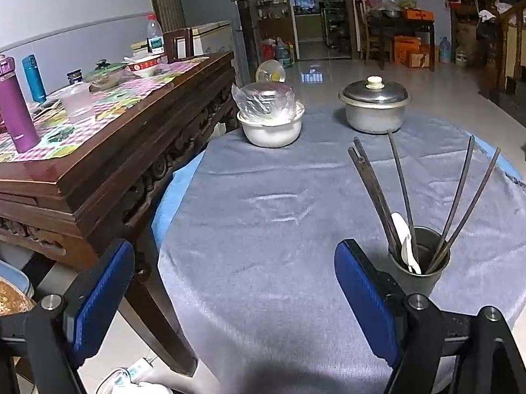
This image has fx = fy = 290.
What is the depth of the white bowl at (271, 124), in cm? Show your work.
True span ~ 15.3 cm
Edge pixels: (244, 132), (301, 123)
Span in pixels = sqrt((301 - 244)**2 + (132 - 123)**2) = 58 px
Depth = focal length * true span / span in pixels = 290 * 15.3 / 58 = 76.5 cm
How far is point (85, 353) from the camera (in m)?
0.067
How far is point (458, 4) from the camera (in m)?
3.180
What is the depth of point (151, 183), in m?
0.632
